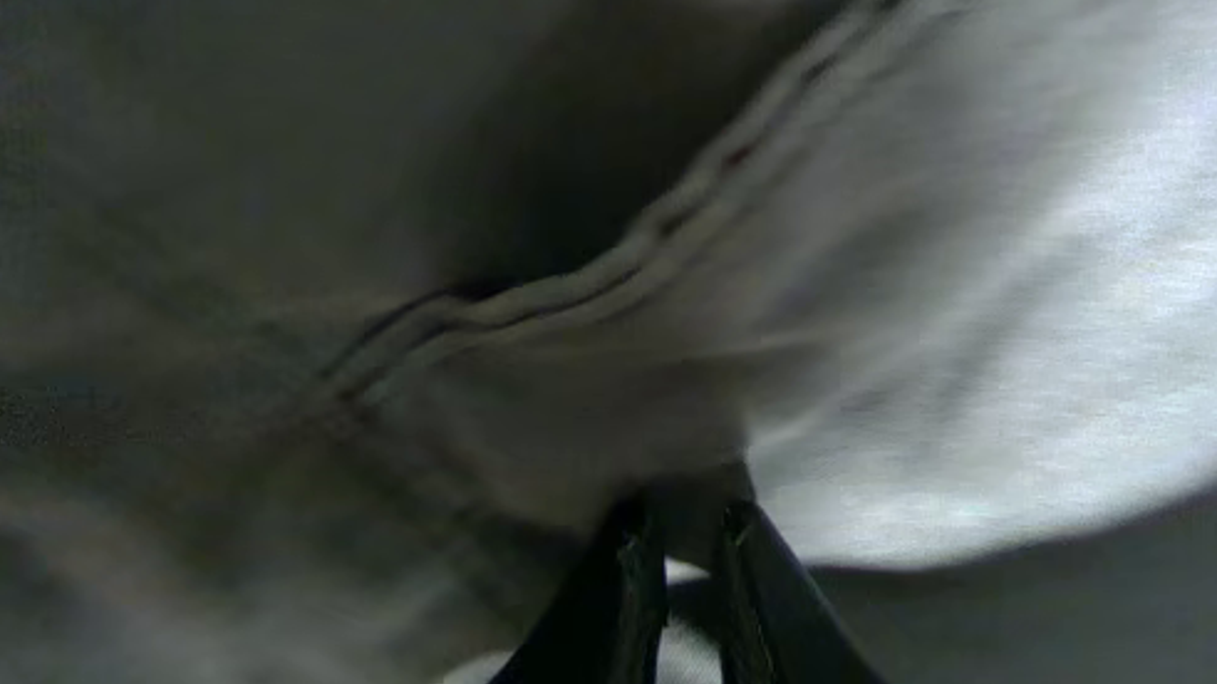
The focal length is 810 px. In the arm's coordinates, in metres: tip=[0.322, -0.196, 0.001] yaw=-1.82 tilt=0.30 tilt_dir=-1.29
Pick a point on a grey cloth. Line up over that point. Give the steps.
Grey cloth: at (1032, 281)
Spot straight below the gripper: (661, 501)
Offset right in the image: about 0.047 m
Offset up in the image: about 0.027 m
Image right, in the arm's axes = (cos(yaw), sin(yaw)) = (cos(-1.82), sin(-1.82)) = (-0.247, -0.969)
Image up, in the arm's axes = (-sin(yaw), cos(yaw)) = (0.969, -0.247)
Move = offset right * image right + offset up * image up = 0.047 * (-0.247, -0.969) + 0.027 * (0.969, -0.247) = (0.015, -0.052) m
Target = tip + move = (0.322, -0.196) + (0.015, -0.052) = (0.337, -0.248) m
Length of the move = sqrt(0.015^2 + (-0.052)^2) = 0.054 m
Lined up already (within 0.02 m)? 0.054 >= 0.02, so no
